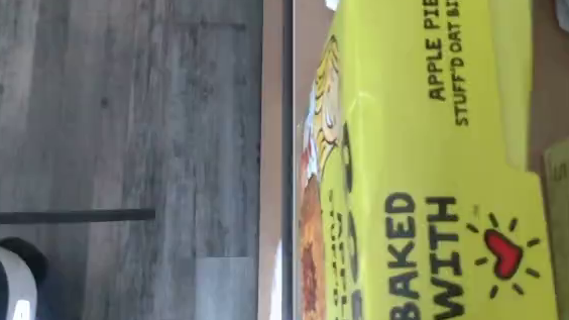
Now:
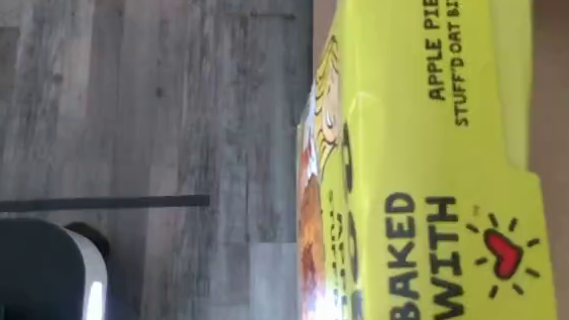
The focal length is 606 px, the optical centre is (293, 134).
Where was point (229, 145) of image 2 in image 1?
[177, 157]
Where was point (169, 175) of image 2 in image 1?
[114, 188]
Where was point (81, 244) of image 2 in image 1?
[7, 261]
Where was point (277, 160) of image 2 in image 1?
[227, 171]
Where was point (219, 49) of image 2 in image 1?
[168, 59]
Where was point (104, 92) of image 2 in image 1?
[46, 102]
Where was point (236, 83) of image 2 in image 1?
[185, 93]
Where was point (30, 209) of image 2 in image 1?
out of view
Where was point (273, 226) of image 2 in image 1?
[221, 240]
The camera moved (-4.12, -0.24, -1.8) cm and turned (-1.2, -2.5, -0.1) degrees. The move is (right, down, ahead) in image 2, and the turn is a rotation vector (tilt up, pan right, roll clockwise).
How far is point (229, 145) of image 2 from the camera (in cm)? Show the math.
Same point in image 1: (177, 157)
Lens distortion: small
Corrected for the turn = (177, 157) rotated by (1.2, 2.5, 0.1) degrees = (204, 144)
Disparity in x = 204 - 229 = -25 px
Pixels from centre = 204 - 293 = -89 px
Depth = (focal length × move right - pixels from centre × move ahead) / disparity = (606 × (-4.12) - (-89) × (-1.8)) / (-25) = (-2496.72 - 160.2) / (-25) = -2656.92 / (-25) = 106.3 cm
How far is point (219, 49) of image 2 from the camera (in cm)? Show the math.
Same point in image 1: (168, 59)
Lens distortion: small
Corrected for the turn = (168, 59) rotated by (1.2, 2.5, 0.1) degrees = (195, 47)
Disparity in x = 195 - 219 = -24 px
Pixels from centre = 195 - 293 = -98 px
Depth = (focal length × move right - pixels from centre × move ahead) / disparity = (606 × (-4.12) - (-98) × (-1.8)) / (-24) = (-2496.72 - 176.4) / (-24) = -2673.12 / (-24) = 111.4 cm
